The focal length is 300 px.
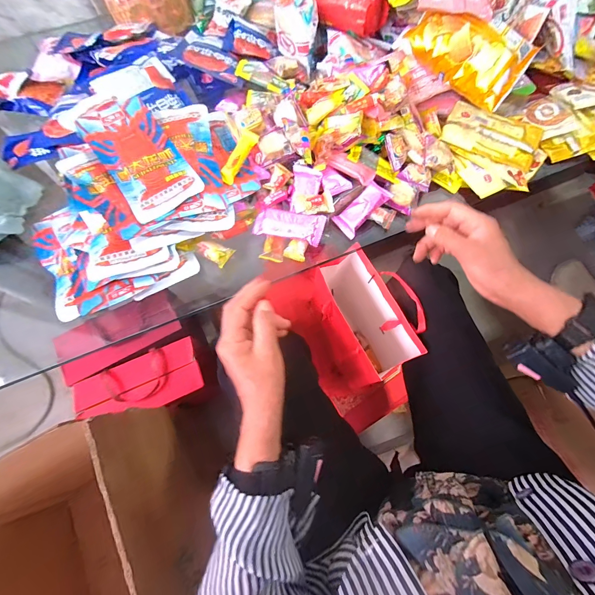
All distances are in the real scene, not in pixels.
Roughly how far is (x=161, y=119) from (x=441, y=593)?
622 mm

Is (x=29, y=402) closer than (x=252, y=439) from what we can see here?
No

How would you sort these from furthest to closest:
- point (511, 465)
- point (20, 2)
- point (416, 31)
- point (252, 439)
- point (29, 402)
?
point (29, 402), point (20, 2), point (416, 31), point (511, 465), point (252, 439)

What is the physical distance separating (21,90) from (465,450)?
3.215 ft

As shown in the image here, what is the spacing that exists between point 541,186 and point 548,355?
75.4 cm

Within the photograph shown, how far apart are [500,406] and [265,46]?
0.74 metres

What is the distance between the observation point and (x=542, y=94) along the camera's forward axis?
1.604 feet

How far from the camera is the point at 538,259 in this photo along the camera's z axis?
0.84m

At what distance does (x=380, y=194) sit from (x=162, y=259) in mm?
323

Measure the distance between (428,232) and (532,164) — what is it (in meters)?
0.27

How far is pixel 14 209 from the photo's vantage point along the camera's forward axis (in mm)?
498

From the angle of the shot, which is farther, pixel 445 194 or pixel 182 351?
pixel 182 351

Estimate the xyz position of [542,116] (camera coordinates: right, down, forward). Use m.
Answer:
(0.414, -0.307, 0.449)

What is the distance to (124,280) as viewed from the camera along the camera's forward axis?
43.4 cm

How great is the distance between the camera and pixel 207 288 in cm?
89.8

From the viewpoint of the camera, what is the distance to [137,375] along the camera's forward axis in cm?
72.7

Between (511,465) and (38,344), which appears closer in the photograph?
(511,465)

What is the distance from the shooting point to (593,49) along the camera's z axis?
46.9 cm

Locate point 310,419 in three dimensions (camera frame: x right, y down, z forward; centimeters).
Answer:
(2.5, 19.1, 49.4)

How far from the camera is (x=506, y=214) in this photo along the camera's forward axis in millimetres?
825

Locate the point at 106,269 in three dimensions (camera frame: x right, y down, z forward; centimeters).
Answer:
(-25.0, -4.1, 41.7)

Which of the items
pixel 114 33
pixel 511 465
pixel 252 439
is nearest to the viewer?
pixel 252 439

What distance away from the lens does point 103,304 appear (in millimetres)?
408
